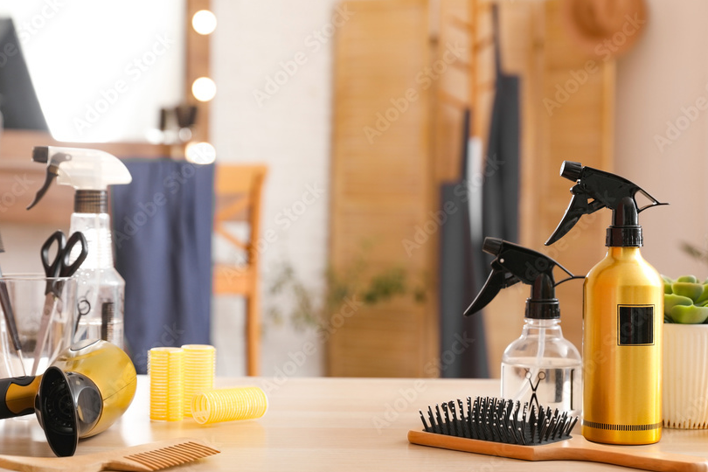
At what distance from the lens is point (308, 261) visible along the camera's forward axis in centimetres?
323

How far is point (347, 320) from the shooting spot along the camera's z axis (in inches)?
125

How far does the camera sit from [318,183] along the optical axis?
324 centimetres

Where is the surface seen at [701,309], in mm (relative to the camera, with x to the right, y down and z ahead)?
(320, 68, 744)

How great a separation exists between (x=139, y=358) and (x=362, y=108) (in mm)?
1689

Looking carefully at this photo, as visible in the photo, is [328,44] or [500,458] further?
[328,44]

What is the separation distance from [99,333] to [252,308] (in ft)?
5.54

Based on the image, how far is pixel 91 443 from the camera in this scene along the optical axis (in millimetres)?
662

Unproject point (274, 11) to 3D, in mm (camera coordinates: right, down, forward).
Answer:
(-311, -882, 3174)

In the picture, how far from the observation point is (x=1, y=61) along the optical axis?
8.75 feet

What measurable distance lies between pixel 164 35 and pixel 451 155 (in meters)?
1.14

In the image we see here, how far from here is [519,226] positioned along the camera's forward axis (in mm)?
2967

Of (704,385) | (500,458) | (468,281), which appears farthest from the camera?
(468,281)

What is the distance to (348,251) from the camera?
3192mm

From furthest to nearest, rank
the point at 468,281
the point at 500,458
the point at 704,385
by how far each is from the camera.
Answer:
1. the point at 468,281
2. the point at 704,385
3. the point at 500,458

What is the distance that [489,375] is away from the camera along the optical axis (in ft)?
9.15

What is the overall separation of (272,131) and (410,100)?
558 mm

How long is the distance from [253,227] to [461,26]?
1.20 m

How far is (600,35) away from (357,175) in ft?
3.38

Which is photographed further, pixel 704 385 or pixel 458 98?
pixel 458 98

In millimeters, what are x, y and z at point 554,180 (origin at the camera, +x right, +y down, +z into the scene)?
(759, -210, 3055)

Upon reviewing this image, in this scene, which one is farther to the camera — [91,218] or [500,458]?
[91,218]

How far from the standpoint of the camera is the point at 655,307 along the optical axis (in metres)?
0.64
